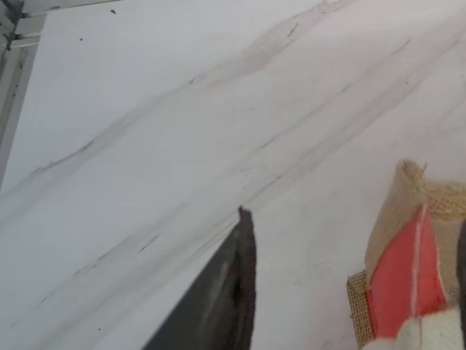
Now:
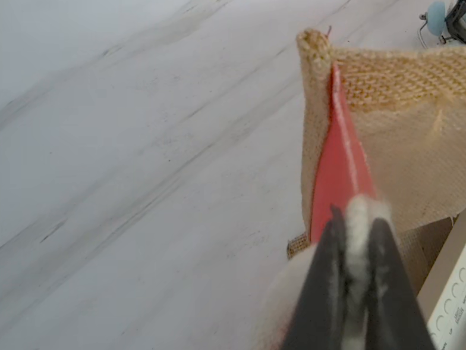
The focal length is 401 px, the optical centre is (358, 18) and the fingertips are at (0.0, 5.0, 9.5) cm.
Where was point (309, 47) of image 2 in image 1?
[407, 178]
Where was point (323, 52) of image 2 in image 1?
[418, 185]
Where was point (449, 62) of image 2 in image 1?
out of view
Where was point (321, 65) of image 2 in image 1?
[416, 196]
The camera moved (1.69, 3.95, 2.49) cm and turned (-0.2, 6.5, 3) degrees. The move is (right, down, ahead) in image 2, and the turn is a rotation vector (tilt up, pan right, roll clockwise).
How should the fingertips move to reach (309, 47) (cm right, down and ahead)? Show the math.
Match in image 1: (407, 178)
Lens distortion: small, but non-square pixels can throw off triangulation
Depth ≈ 10.1 cm
Right of the camera = (x - centre x) * depth / focal length = (309 - 358) * 10.1 / 401 = -1.2 cm
Down from the camera = (y - centre y) * depth / focal length = (47 - 18) * 10.1 / 401 = 0.7 cm
From the fingertips = (right, down, depth) - fingertips = (-1.2, 0.7, 10.1) - (0.0, 5.0, 9.5) = (-1.2, -4.3, 0.6) cm
If I closed now, would that point be between the fingertips? no
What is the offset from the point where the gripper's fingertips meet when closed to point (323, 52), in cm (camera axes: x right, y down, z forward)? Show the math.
Match in image 1: (418, 185)
Lens distortion: small, but non-square pixels can throw off triangulation
Depth ≈ 9.9 cm
Right of the camera = (x - centre x) * depth / focal length = (323 - 358) * 9.9 / 401 = -0.9 cm
Down from the camera = (y - centre y) * depth / focal length = (52 - 18) * 9.9 / 401 = 0.8 cm
From the fingertips = (right, down, depth) - fingertips = (-0.9, 0.8, 9.9) - (0.0, 5.0, 9.5) = (-0.9, -4.2, 0.4) cm
If I closed now, would that point be between the fingertips? no
